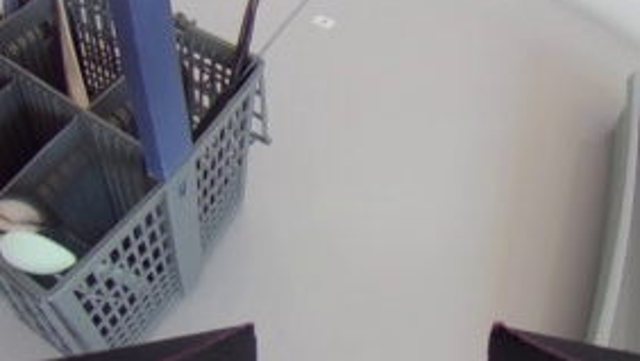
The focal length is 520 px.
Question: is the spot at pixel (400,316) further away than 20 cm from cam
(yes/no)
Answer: yes

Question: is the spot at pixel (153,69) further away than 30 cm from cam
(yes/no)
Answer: no

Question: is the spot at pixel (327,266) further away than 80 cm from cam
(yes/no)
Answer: no

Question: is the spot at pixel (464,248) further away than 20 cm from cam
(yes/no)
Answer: yes

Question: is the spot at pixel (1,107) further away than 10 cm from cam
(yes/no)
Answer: yes

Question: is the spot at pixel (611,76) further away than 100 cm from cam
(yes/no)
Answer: no

